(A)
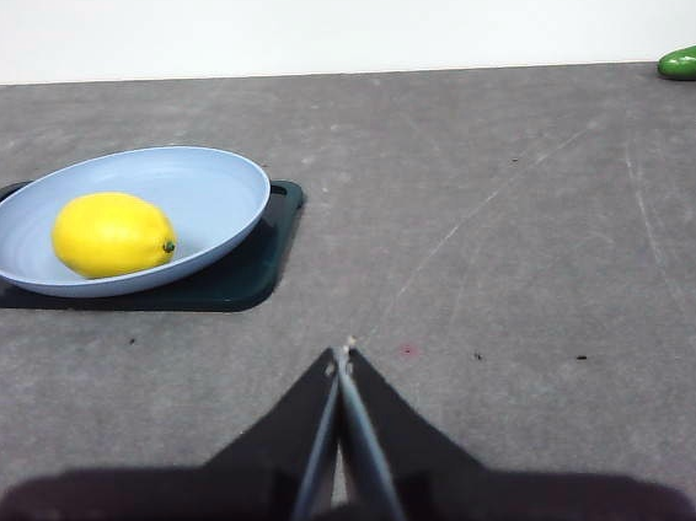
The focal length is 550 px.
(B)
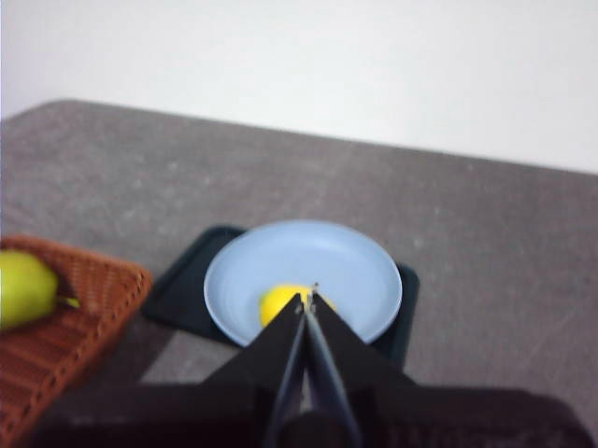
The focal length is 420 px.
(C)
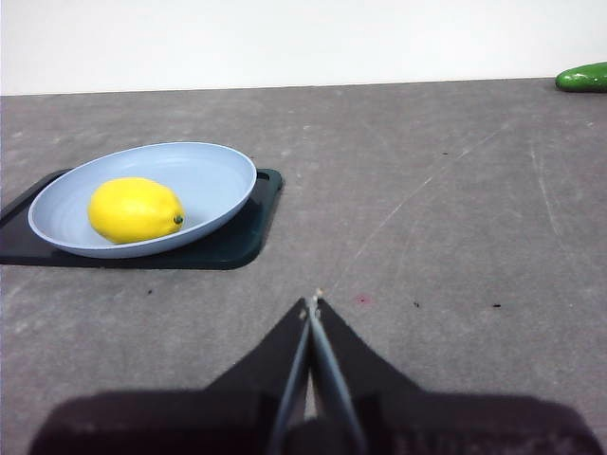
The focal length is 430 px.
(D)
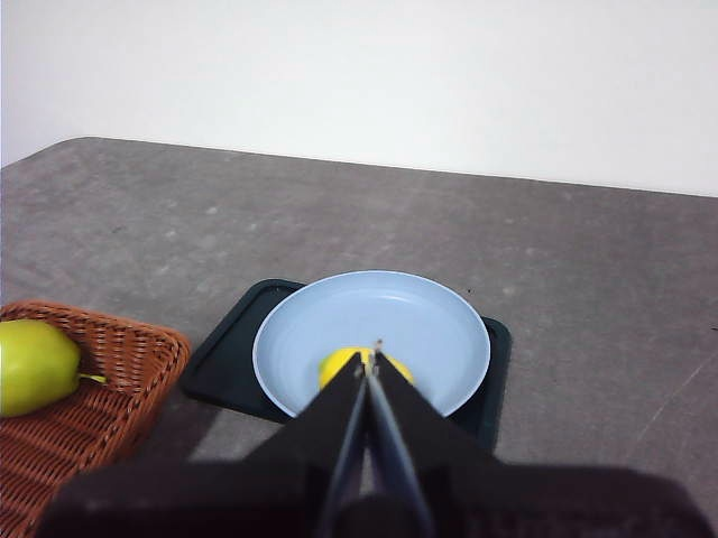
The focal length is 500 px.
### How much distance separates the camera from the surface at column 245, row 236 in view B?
It's roughly 48.4 cm from the lens.

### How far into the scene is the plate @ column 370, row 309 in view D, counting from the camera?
Depth: 49.1 cm.

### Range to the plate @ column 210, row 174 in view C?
I'd say 44.8 cm.

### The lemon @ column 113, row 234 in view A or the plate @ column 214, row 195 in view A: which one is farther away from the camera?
The plate is the farther one.

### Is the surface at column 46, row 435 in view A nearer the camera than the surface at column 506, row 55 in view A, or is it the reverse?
Pretty sure it's the surface at column 46, row 435 in view A.

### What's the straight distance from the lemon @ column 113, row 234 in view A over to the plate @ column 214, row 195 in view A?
Around 12.3 cm, point to point.

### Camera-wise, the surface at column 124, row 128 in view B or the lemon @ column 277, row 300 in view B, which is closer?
the lemon @ column 277, row 300 in view B

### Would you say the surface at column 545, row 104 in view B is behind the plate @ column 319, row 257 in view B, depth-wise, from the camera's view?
yes

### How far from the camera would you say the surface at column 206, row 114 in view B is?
The camera is 85.2 cm from the surface at column 206, row 114 in view B.

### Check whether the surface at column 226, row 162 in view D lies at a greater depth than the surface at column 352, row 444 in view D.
yes

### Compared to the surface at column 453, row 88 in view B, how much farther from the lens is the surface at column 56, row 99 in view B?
The gap is 25.6 cm.

